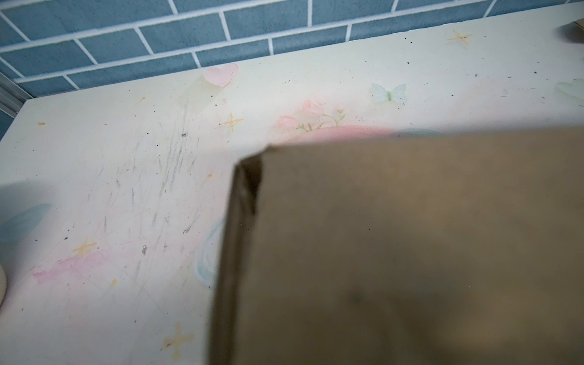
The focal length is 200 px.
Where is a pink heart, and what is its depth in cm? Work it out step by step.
Position in the image: (217, 76)
Edge pixels: (205, 79), (236, 73)
Span in the image = sqrt((236 - 205)^2 + (79 - 73)^2) = 32 px
Actual span: about 4.6 cm
Distance from the camera = focal length * actual span / span in the image = 200 * 4.6 / 32 = 28.7 cm
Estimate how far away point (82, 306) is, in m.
0.180
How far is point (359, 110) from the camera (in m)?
0.243
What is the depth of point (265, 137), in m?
0.241
